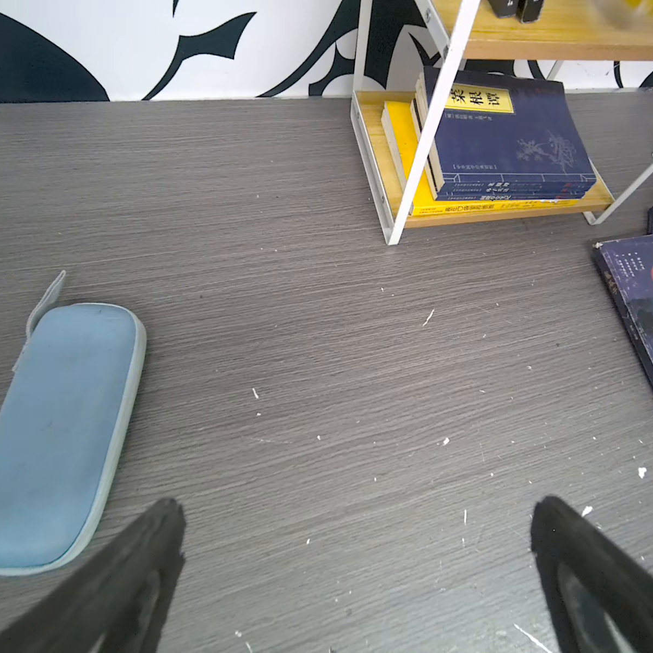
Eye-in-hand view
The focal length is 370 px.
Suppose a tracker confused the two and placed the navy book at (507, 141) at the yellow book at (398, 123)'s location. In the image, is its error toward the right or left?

left

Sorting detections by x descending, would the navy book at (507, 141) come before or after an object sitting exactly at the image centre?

before

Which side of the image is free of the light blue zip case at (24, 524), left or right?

right

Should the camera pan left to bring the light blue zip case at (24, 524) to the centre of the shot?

yes

